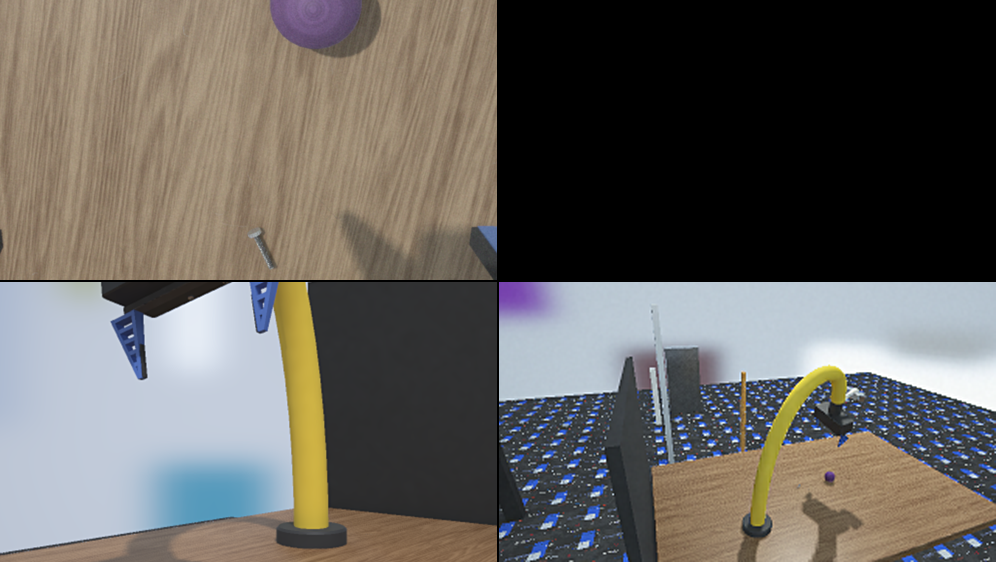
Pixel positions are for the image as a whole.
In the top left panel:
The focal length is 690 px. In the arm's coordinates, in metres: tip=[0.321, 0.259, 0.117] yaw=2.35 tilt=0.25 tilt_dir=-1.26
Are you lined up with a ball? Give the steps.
Ball: pixel (315, 3)
Where the gripper would land: (297, 63)
Offset right in the picture ≈ 0.009 m
Offset up in the picture ≈ 0.035 m
Picture right, in the arm's axes = (cos(yaw), sin(yaw)) = (cos(2.35), sin(2.35)) = (-0.703, 0.711)
Picture up, in the arm's axes = (-sin(yaw), cos(yaw)) = (-0.711, -0.703)
Move = offset right * picture right + offset up * picture up = 0.009 * (-0.703, 0.711) + 0.035 * (-0.711, -0.703) = (-0.031, -0.018) m
New position = tip + move = (0.321, 0.259) + (-0.031, -0.018) = (0.290, 0.241) m
Distance to move = sqrt((-0.031)^2 + (-0.018)^2) = 0.036 m
Lined up (within 0.02 m)? 0.036 >= 0.02, so no
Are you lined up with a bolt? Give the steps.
Bolt: pixel (260, 244)
Where the gripper would land: (297, 63)
Offset right in the picture ≈ -0.016 m
Offset up in the picture ≈ -0.093 m
Picture right, in the arm's axes = (cos(yaw), sin(yaw)) = (cos(2.35), sin(2.35)) = (-0.703, 0.711)
Picture up, in the arm's axes = (-sin(yaw), cos(yaw)) = (-0.711, -0.703)
Move = offset right * picture right + offset up * picture up = -0.016 * (-0.703, 0.711) + (-0.093) * (-0.711, -0.703) = (0.077, 0.054) m
New position = tip + move = (0.321, 0.259) + (0.077, 0.054) = (0.398, 0.313) m
Distance to move = sqrt(0.077^2 + 0.054^2) = 0.094 m
Lined up (within 0.02 m)? 0.094 >= 0.02, so no
